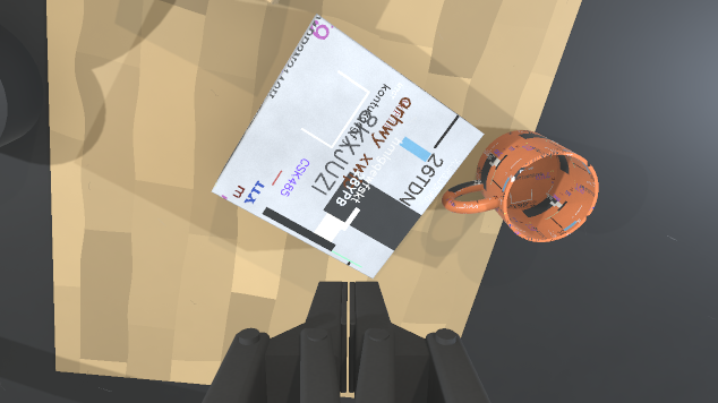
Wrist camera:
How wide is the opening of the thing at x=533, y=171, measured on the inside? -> 7 cm.
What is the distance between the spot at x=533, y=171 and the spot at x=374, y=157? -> 16 cm.
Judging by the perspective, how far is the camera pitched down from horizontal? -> 67 deg.
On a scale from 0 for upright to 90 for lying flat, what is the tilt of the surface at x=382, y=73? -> 90 deg.
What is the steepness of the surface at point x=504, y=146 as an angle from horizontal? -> 89 deg.
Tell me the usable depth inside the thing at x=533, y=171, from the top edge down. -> 6 cm.
